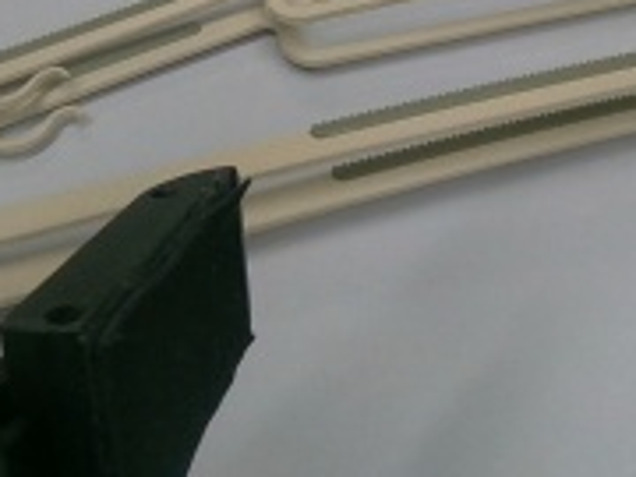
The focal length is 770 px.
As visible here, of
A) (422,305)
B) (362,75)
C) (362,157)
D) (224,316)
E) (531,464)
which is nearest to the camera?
(224,316)

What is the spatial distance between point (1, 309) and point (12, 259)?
0.014m

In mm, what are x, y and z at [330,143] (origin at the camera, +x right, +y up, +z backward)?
(4, 27, -215)

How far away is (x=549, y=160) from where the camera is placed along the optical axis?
0.214 m

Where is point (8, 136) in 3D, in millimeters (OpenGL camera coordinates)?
(-86, 30, -234)

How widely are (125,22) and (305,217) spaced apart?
3.70 inches

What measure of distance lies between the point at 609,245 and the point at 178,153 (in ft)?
0.402

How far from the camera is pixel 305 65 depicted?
0.239 metres

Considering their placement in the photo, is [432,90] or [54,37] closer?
[432,90]

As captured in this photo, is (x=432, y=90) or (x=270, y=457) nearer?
(x=270, y=457)

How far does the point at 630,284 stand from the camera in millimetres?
190

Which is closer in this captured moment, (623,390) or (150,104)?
(623,390)

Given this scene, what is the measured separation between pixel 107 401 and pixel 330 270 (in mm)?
132

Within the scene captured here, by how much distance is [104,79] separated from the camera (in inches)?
9.46

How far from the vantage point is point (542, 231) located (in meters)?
0.201

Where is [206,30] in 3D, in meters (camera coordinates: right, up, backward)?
(-0.035, 0.067, -0.250)

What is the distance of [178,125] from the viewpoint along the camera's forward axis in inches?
9.11

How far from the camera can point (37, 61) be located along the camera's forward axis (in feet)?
0.810

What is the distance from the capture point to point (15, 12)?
0.861 feet

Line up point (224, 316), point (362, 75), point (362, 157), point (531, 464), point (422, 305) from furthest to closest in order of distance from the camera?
1. point (362, 75)
2. point (362, 157)
3. point (422, 305)
4. point (531, 464)
5. point (224, 316)

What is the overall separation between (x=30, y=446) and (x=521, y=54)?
0.201 meters

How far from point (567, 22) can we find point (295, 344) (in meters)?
0.141

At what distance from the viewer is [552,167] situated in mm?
212
